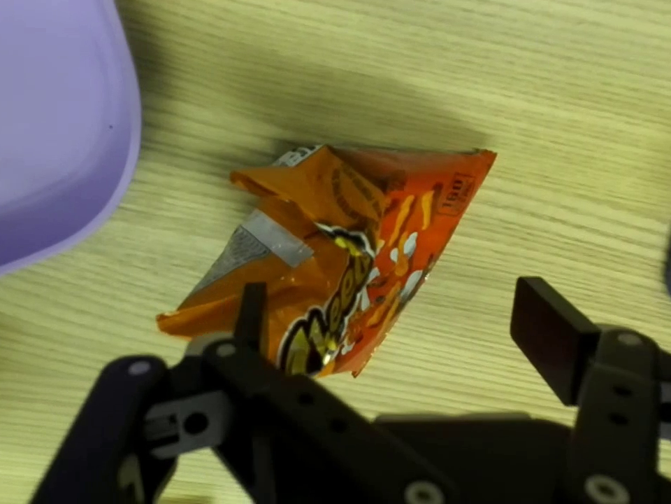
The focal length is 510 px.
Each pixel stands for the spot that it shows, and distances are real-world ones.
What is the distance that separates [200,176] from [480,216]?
0.398ft

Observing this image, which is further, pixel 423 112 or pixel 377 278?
pixel 423 112

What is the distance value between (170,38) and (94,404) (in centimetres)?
13.8

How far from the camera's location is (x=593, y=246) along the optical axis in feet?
0.797

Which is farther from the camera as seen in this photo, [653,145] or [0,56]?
[653,145]

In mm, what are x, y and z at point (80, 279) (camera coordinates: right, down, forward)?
(-113, 12, 220)

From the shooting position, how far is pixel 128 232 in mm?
212

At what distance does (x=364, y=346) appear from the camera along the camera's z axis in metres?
0.183

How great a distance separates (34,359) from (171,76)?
0.151m

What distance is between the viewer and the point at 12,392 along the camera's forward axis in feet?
0.794

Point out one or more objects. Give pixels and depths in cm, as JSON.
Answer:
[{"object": "table", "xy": [543, 92], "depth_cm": 20.8}, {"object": "orange snack bag", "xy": [330, 258], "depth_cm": 15.4}]

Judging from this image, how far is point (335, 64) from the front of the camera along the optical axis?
0.193 m

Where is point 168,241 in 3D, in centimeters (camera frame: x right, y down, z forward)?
(-7.2, -0.4, 21.7)

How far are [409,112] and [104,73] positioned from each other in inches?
4.60

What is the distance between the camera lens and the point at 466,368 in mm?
267

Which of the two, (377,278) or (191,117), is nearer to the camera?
(377,278)

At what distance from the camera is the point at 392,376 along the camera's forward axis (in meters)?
0.264

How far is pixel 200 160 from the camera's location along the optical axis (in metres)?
0.203
